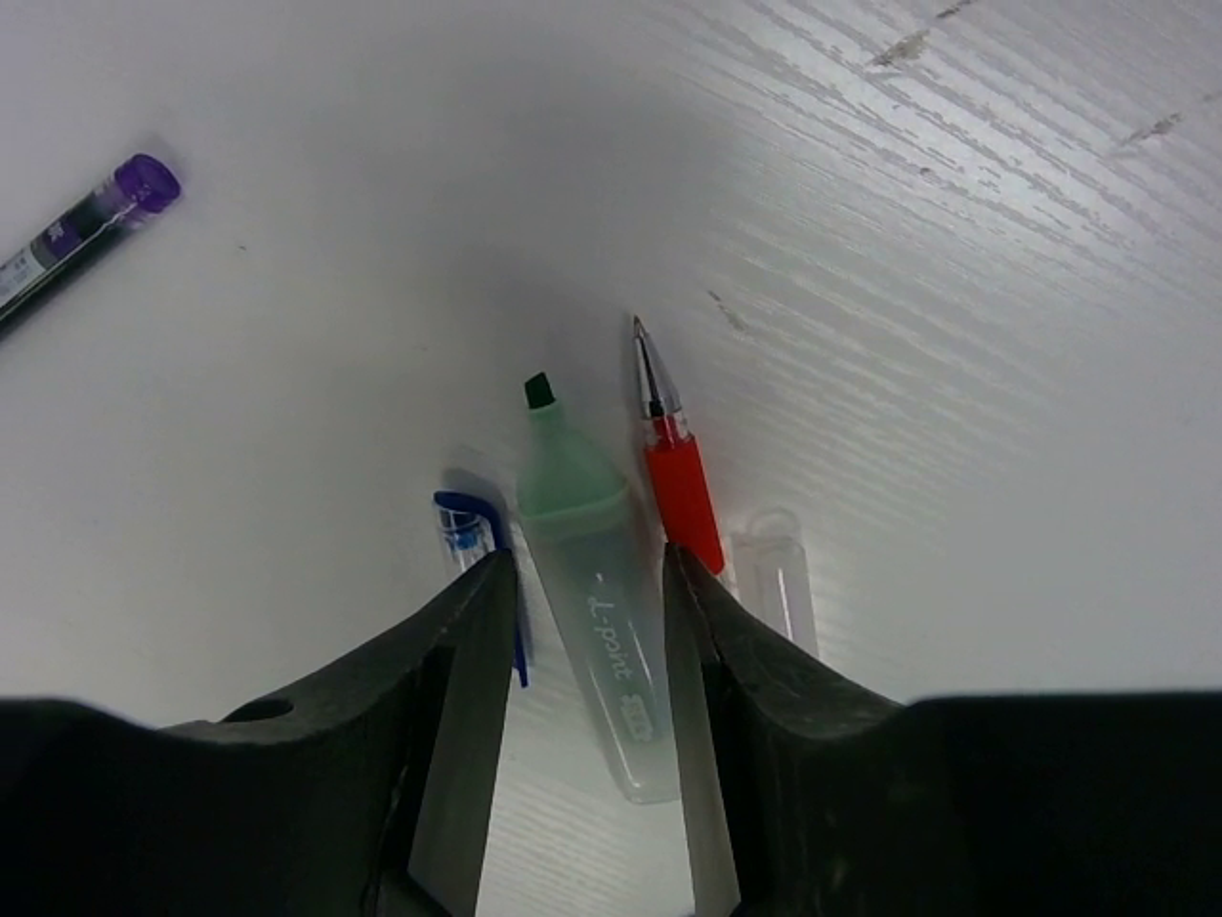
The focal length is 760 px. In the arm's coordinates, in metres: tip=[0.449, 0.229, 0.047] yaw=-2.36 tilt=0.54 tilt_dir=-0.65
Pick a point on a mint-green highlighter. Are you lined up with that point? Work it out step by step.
Mint-green highlighter: at (575, 497)
Where the gripper would land: (591, 549)
Offset right in the picture ≈ -0.003 m
Offset up in the picture ≈ 0.011 m
Picture right, in the arm's axes = (cos(yaw), sin(yaw)) = (cos(-2.36), sin(-2.36)) = (-0.710, -0.704)
Picture up, in the arm's axes = (-sin(yaw), cos(yaw)) = (0.704, -0.710)
Move = offset right · picture right + offset up · picture up = -0.003 · (-0.710, -0.704) + 0.011 · (0.704, -0.710) = (0.010, -0.006) m
New position = tip + move = (0.449, 0.229) + (0.010, -0.006) = (0.459, 0.223) m
Distance to move = √(0.010² + (-0.006)²) = 0.012 m
Lined up (within 0.02 m)? 0.012 < 0.02, so yes
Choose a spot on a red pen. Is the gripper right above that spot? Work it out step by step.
Red pen: at (673, 453)
Where the gripper would land: (591, 549)
Offset right in the picture ≈ 0.016 m
Offset up in the picture ≈ 0.021 m
Picture right, in the arm's axes = (cos(yaw), sin(yaw)) = (cos(-2.36), sin(-2.36)) = (-0.710, -0.704)
Picture up, in the arm's axes = (-sin(yaw), cos(yaw)) = (0.704, -0.710)
Move = offset right · picture right + offset up · picture up = 0.016 · (-0.710, -0.704) + 0.021 · (0.704, -0.710) = (0.003, -0.026) m
New position = tip + move = (0.449, 0.229) + (0.003, -0.026) = (0.452, 0.203) m
Distance to move = √(0.003² + (-0.026)²) = 0.026 m
Lined up (within 0.02 m)? 0.026 ≥ 0.02, so no
